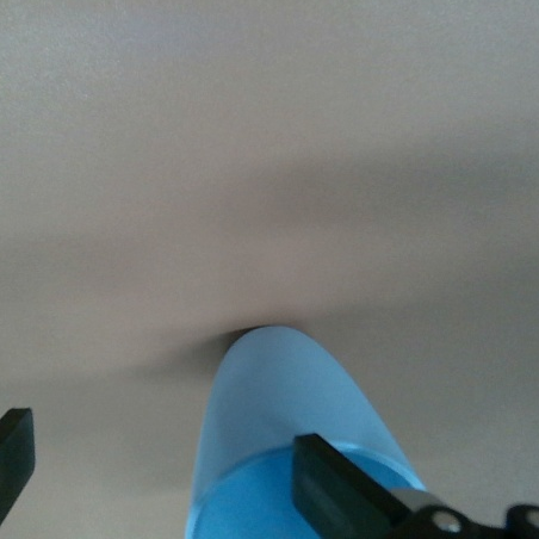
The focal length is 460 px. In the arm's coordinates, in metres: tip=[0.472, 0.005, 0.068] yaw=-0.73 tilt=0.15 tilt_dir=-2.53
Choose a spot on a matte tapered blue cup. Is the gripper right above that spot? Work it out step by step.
Matte tapered blue cup: at (278, 390)
Spot straight below the gripper: (185, 335)
Offset right in the picture ≈ 0.038 m
Offset up in the picture ≈ 0.009 m (as if seen from straight overhead; perspective puts the point's pixel below the landing spot)
Picture right, in the arm's axes = (cos(yaw), sin(yaw)) = (cos(-0.73), sin(-0.73)) = (0.745, -0.667)
Picture up, in the arm's axes = (-sin(yaw), cos(yaw)) = (0.667, 0.745)
Move = offset right × picture right + offset up × picture up = 0.038 × (0.745, -0.667) + 0.009 × (0.667, 0.745) = (0.034, -0.019) m
New position = tip + move = (0.472, 0.005) + (0.034, -0.019) = (0.506, -0.014) m
Length of the move = √(0.034² + (-0.019)²) = 0.039 m
Lined up (within 0.02 m)? 0.039 ≥ 0.02, so no
